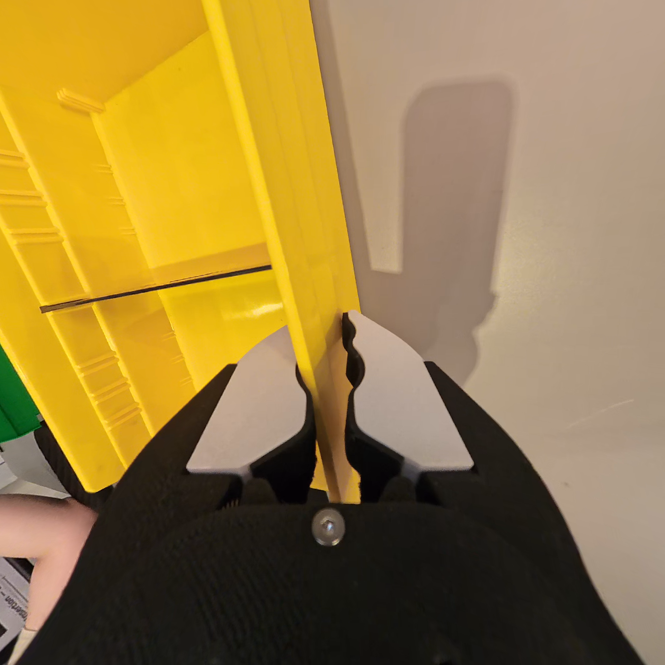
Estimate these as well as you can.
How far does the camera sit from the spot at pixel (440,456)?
Approximately 6.6cm.
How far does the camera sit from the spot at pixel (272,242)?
Approximately 8.4cm.
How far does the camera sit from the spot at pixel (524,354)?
Approximately 15.9cm.
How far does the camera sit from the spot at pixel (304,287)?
Approximately 9.7cm.
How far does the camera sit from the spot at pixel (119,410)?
Approximately 21.5cm.
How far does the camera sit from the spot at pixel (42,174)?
Approximately 17.8cm.
